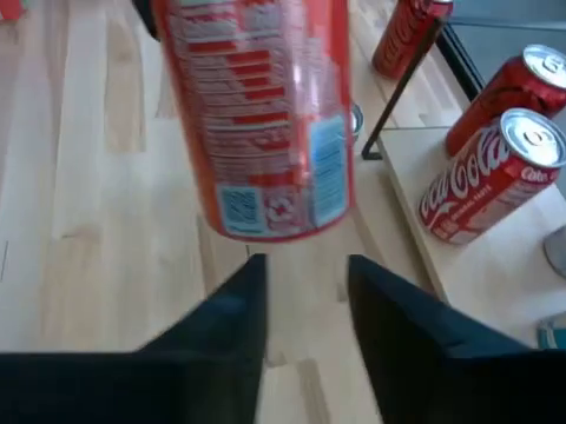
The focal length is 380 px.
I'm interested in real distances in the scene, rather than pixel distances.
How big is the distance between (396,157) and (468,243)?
11.5 cm

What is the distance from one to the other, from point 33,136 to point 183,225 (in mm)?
186

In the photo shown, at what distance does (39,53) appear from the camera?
1.469 feet

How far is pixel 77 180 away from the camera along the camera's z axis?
376mm

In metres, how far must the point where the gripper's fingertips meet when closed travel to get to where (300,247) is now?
0.28

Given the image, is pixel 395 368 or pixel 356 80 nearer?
pixel 395 368

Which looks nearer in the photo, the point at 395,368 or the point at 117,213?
the point at 395,368

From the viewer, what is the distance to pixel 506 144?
0.27 m

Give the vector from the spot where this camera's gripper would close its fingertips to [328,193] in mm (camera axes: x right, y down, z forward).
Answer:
(6, -24, 28)

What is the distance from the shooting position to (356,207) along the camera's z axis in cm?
42.3

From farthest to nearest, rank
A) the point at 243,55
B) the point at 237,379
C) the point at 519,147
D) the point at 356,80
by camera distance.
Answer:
1. the point at 356,80
2. the point at 519,147
3. the point at 243,55
4. the point at 237,379

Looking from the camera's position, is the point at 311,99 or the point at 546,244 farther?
the point at 546,244

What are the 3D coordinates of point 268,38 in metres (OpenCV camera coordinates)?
(-0.004, -0.050, 0.109)

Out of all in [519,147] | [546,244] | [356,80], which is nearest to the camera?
[519,147]

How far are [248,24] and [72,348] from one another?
29.9 cm

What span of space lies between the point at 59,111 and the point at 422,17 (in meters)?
0.43

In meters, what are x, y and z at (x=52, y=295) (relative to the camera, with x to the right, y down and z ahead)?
(-0.194, 0.070, 0.319)

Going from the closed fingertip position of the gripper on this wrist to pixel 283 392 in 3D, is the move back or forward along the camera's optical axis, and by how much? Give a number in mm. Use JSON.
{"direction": "forward", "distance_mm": 208}

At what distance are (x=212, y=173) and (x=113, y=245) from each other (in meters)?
0.26

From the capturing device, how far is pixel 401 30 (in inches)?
18.94

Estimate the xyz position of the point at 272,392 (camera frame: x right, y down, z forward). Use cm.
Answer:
(-0.8, 14.9, 31.6)

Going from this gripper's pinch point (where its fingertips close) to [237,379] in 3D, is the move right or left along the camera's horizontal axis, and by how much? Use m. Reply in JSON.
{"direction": "left", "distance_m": 0.017}

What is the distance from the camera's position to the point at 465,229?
33.4 cm

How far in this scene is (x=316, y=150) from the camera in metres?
0.13

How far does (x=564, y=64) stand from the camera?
33.7cm

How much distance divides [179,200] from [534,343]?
350 millimetres

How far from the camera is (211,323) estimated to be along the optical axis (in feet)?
0.22
